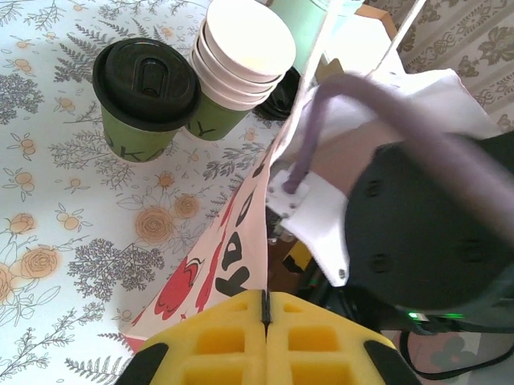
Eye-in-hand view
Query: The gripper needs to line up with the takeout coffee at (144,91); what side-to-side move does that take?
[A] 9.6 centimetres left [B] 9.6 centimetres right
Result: A
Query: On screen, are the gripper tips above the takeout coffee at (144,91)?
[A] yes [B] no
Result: B
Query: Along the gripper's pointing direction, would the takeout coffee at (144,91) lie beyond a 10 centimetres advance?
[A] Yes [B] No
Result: A
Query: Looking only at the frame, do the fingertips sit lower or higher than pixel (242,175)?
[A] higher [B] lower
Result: B
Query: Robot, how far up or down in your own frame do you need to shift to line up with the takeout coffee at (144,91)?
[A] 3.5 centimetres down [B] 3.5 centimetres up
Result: B
